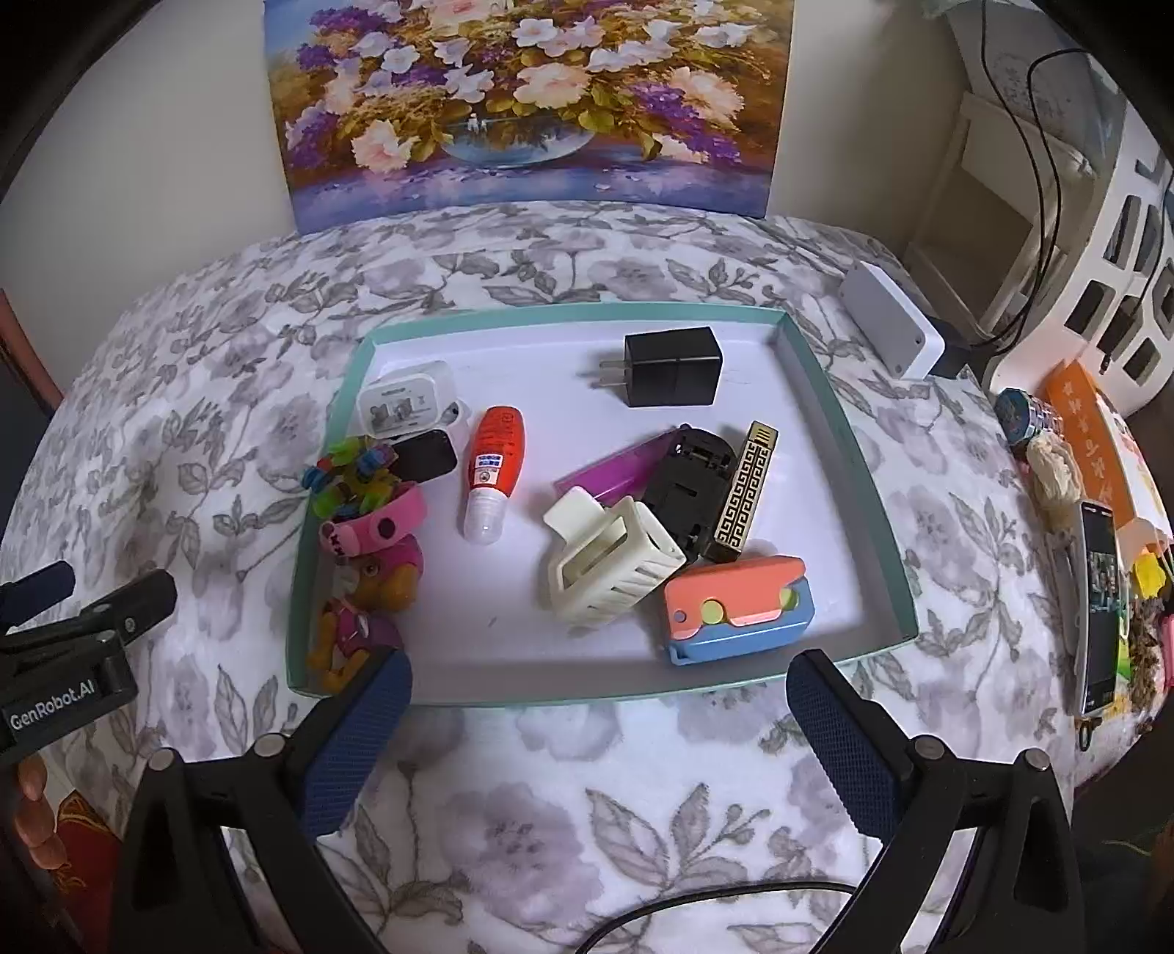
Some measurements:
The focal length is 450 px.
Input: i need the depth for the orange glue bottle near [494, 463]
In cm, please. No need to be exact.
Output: 22 cm
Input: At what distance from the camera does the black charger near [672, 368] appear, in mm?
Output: 231 mm
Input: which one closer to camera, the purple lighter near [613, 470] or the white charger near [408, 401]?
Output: the white charger
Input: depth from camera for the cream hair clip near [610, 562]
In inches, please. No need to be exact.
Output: 7 in
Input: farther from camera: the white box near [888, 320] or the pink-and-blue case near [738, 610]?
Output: the white box
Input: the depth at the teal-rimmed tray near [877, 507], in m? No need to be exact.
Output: 0.20 m
